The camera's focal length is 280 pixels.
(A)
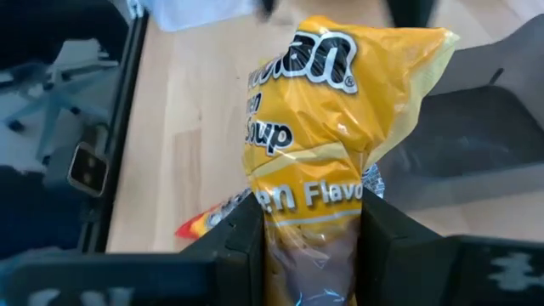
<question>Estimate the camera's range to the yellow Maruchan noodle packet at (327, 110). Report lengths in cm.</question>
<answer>8.0 cm.</answer>
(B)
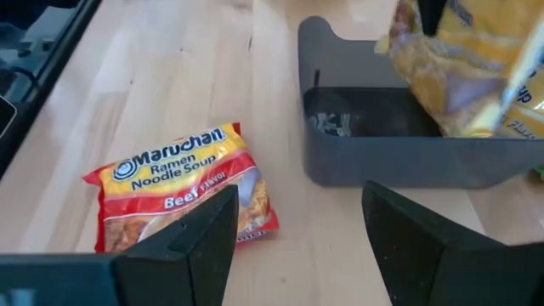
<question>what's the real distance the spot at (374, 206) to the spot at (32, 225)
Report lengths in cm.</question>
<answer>27.1 cm.</answer>
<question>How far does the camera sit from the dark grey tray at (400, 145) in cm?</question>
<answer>18.5 cm.</answer>
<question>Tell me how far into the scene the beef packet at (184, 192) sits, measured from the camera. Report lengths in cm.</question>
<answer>20.6 cm.</answer>
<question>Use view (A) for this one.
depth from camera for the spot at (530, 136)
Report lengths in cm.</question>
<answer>26.9 cm.</answer>
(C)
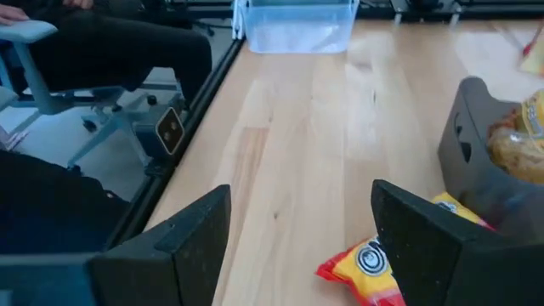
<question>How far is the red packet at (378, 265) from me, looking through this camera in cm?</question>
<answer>19.6 cm.</answer>
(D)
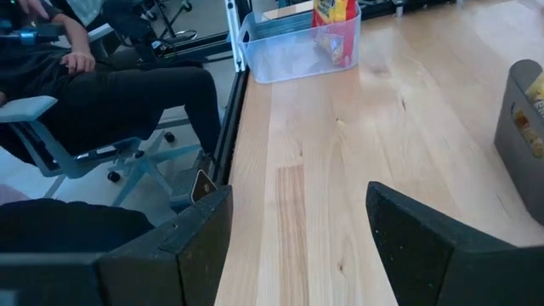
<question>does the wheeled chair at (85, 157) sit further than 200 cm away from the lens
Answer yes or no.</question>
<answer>No.</answer>
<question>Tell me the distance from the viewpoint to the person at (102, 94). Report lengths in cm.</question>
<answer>91.6 cm.</answer>
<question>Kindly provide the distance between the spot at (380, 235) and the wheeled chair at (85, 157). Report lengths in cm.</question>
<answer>127.6 cm.</answer>
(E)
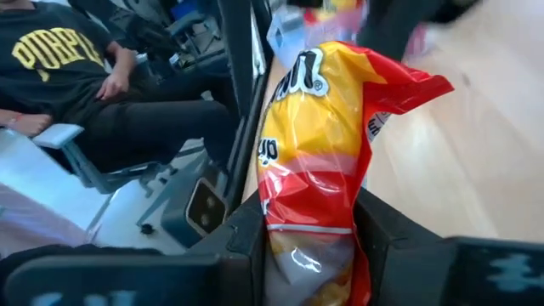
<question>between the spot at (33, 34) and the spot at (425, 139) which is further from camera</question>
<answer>The spot at (33, 34).</answer>
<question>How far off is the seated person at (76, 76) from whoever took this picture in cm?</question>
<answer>103.3 cm.</answer>
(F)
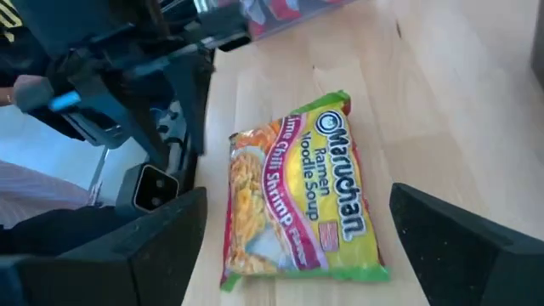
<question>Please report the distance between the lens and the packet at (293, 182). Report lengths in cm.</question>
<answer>19.2 cm.</answer>
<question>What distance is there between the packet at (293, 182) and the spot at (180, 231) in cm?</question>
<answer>12.0 cm.</answer>
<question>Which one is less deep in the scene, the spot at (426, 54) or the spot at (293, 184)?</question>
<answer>The spot at (293, 184).</answer>
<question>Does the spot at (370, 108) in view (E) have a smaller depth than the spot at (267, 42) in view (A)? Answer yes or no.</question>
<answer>Yes.</answer>
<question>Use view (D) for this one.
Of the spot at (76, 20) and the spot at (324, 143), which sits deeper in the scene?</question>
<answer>The spot at (76, 20).</answer>
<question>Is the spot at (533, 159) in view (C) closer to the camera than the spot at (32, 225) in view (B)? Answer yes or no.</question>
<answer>Yes.</answer>
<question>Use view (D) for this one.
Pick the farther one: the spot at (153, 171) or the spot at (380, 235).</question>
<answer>The spot at (153, 171).</answer>
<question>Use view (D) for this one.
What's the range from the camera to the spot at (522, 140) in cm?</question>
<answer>22.6 cm.</answer>
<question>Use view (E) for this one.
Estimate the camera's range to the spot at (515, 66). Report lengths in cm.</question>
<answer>25.9 cm.</answer>
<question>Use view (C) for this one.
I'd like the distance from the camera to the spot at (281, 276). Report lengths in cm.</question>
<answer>22.2 cm.</answer>
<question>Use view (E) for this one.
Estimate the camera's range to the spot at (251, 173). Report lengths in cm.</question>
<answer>30.2 cm.</answer>
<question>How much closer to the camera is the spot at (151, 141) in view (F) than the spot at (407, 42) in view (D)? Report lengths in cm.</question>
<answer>24.2 cm.</answer>
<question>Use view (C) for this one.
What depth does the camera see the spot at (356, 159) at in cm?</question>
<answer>30.8 cm.</answer>
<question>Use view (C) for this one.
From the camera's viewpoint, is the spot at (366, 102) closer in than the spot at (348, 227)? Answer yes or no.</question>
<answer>No.</answer>
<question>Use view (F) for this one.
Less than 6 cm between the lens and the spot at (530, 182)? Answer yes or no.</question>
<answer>No.</answer>
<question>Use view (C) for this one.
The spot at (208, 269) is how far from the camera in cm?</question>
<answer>8.0 cm.</answer>
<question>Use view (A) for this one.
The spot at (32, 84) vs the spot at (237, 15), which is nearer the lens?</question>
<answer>The spot at (237, 15).</answer>
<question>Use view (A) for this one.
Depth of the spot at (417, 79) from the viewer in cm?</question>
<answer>8.7 cm.</answer>
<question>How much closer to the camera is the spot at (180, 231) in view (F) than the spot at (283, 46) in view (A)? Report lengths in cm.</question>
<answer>30.2 cm.</answer>
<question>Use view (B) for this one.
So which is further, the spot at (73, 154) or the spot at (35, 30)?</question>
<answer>The spot at (35, 30).</answer>
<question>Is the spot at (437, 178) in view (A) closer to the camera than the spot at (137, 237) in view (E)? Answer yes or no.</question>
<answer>Yes.</answer>
